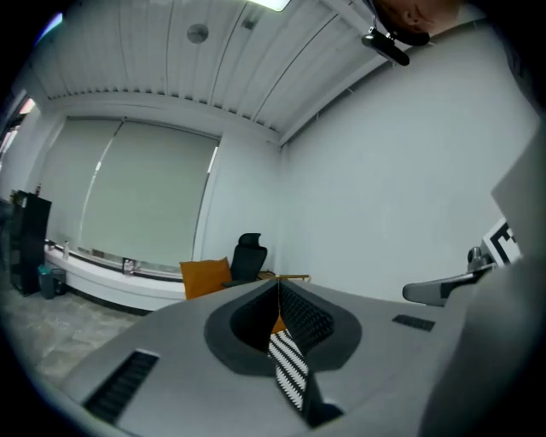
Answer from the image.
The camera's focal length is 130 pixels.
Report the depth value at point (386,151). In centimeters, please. 72.6 centimeters.
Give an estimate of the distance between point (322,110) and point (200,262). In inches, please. 94.2 inches.
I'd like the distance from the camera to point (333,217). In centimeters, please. 108.4 centimeters.
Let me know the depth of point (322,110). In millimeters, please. 1410 millimeters.
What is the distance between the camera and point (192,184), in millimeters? 1523 millimeters.
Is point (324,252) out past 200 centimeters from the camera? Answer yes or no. No.
